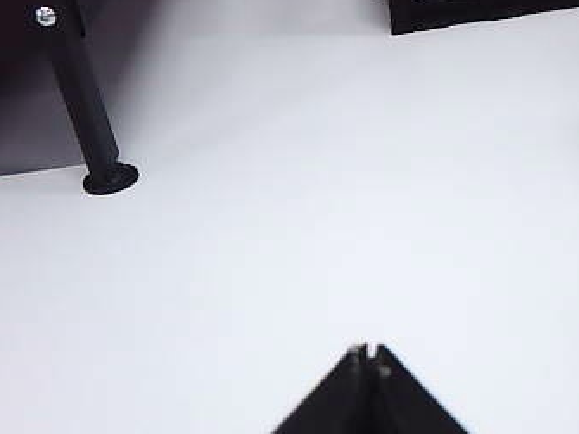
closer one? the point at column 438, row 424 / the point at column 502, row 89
the point at column 438, row 424
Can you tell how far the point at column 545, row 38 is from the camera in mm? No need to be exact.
513 millimeters
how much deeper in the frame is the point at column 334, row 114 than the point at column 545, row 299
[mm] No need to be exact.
170 millimeters
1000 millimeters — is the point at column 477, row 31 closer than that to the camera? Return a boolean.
true
